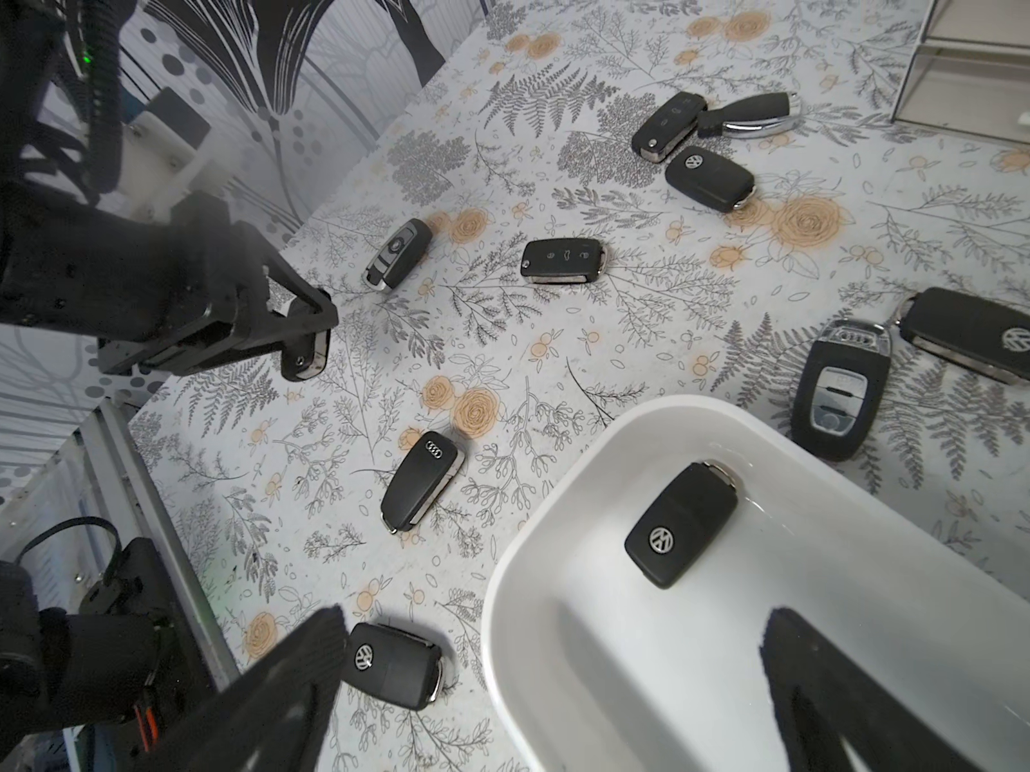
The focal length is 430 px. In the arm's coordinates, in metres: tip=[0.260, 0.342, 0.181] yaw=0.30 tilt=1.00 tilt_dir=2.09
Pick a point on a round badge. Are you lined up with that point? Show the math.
Round badge: pixel (662, 541)
Going straight down, the gripper lands at: (651, 638)
Gap right in the picture ≈ 0.011 m
Gap up in the picture ≈ 0.043 m
Picture right, in the arm's axes = (cos(yaw), sin(yaw)) = (cos(0.30), sin(0.30)) = (0.955, 0.296)
Picture up, in the arm's axes = (-sin(yaw), cos(yaw)) = (-0.296, 0.955)
Move = gap right * picture right + gap up * picture up = 0.011 * (0.955, 0.296) + 0.043 * (-0.296, 0.955) = (-0.002, 0.044) m
New position = tip + move = (0.260, 0.342) + (-0.002, 0.044) = (0.258, 0.386) m
Length of the move = sqrt((-0.002)^2 + 0.044^2) = 0.044 m
Lined up (within 0.02 m)? 0.044 >= 0.02, so no
